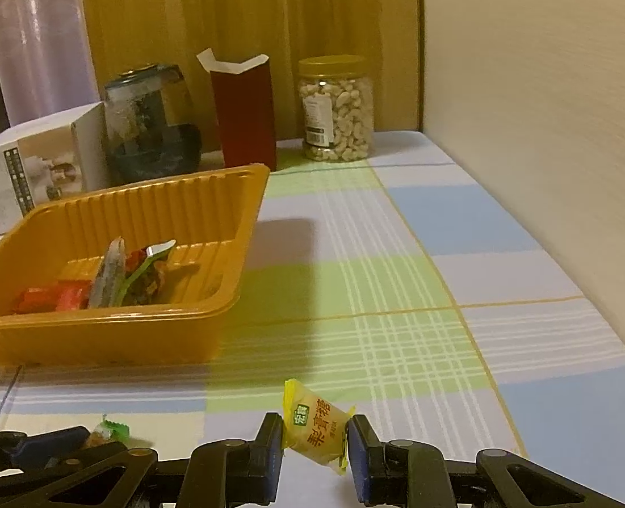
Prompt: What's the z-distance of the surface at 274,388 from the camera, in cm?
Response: 25 centimetres

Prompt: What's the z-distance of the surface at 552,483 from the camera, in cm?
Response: 6 centimetres

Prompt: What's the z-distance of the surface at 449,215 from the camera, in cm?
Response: 42 centimetres

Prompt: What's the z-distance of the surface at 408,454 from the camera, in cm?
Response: 8 centimetres

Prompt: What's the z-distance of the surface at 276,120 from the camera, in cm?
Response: 64 centimetres

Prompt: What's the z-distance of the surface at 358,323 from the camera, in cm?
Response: 29 centimetres

